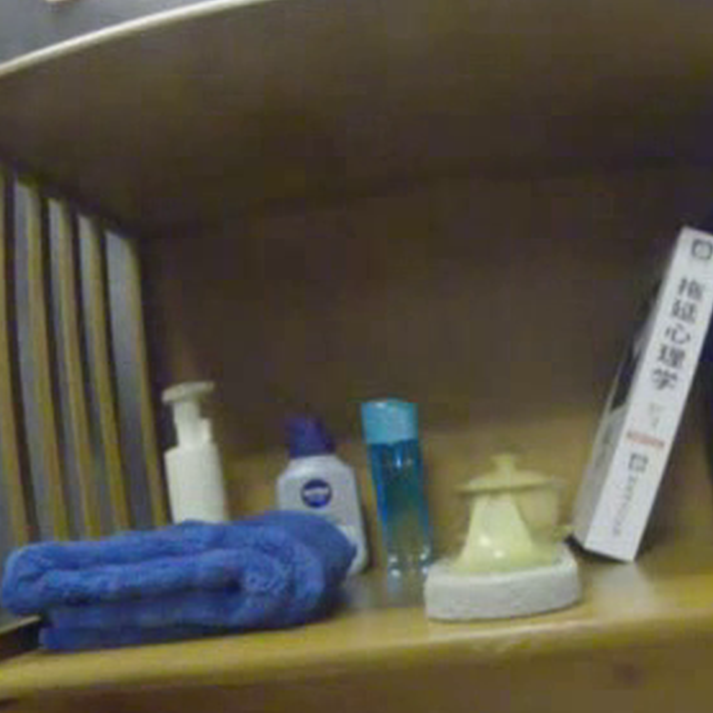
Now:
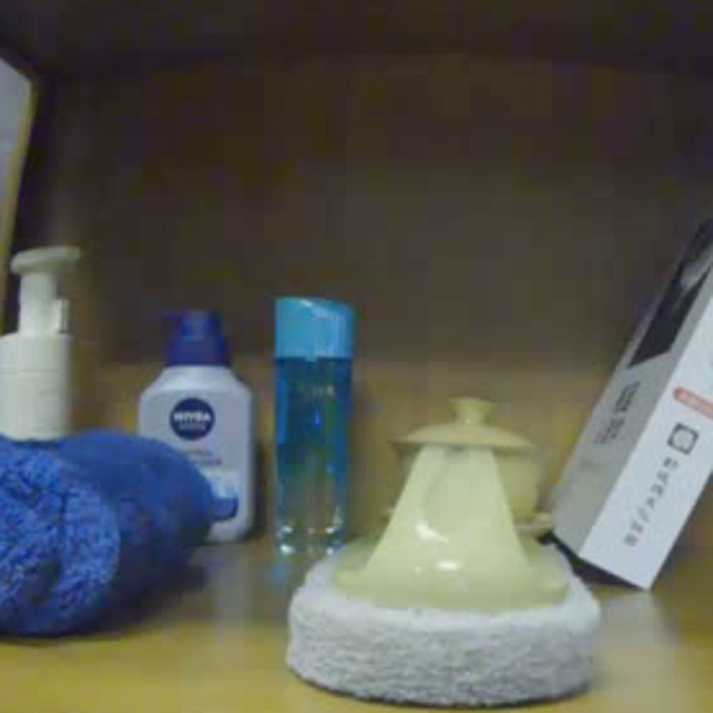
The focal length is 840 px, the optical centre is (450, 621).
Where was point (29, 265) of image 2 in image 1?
[178, 397]
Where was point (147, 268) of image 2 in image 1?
[257, 386]
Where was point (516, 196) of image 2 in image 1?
[509, 295]
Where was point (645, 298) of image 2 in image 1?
[614, 359]
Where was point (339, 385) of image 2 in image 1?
[414, 458]
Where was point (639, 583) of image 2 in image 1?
[625, 557]
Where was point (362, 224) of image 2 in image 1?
[404, 333]
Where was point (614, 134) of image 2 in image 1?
[570, 234]
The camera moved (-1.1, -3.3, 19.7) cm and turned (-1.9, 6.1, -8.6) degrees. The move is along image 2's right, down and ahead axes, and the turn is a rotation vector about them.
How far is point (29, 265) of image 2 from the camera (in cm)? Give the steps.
Match in image 1: (178, 397)
Lens distortion: too large to triangulate
Depth ≈ 36.6 cm
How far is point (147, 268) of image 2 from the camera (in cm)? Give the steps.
Match in image 1: (257, 386)
Lens distortion: too large to triangulate
Depth ≈ 44.8 cm
